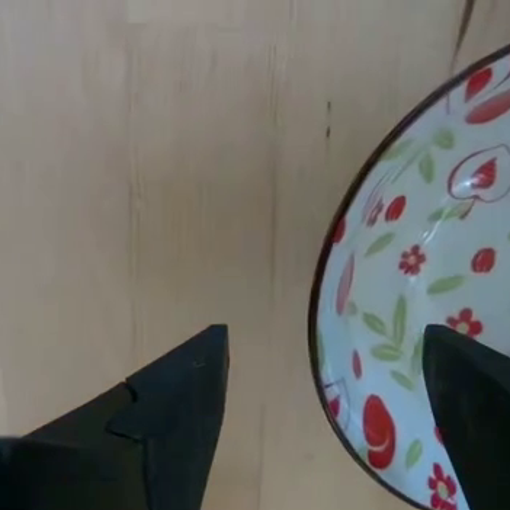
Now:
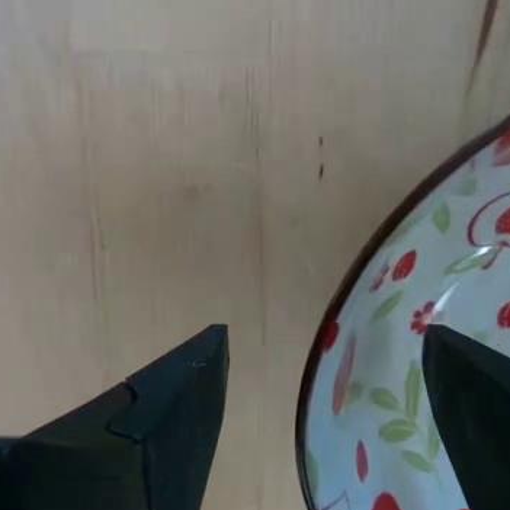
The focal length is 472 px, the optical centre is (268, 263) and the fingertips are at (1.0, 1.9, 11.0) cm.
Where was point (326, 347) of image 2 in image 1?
[330, 263]
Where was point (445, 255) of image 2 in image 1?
[429, 203]
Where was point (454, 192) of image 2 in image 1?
[436, 142]
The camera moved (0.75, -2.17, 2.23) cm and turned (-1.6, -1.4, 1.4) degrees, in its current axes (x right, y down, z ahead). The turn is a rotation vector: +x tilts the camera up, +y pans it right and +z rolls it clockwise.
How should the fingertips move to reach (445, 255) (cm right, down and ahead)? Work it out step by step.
Match in image 1: (429, 203)
Lens distortion: small
Corrected for the turn = (429, 203) rotated by (1.6, 1.4, -1.4) degrees = (441, 185)
Shift in y = 185 - 255 = -70 px
Pixels from centre = 185 - 263 = -78 px
Depth = (focal length * move down - pixels from centre * move ahead) / shift = (472 * (-2.17) - (-78) * 2.23) / (-70) = (-1024.24 - (-173.94)) / (-70) = -850.3 / (-70) = 12.1 cm
Right of the camera = (x - centre x) * depth / focal length = (445 - 268) * 12.1 / 472 = 4.5 cm
Down from the camera = (y - centre y) * depth / focal length = (255 - 263) * 12.1 / 472 = -0.2 cm
Offset = (right, down, depth) - fingertips = (4.5, -0.2, 12.1) - (1.0, 1.9, 11.0) = (3.5, -2.1, 1.1) cm
Between the fingers? no
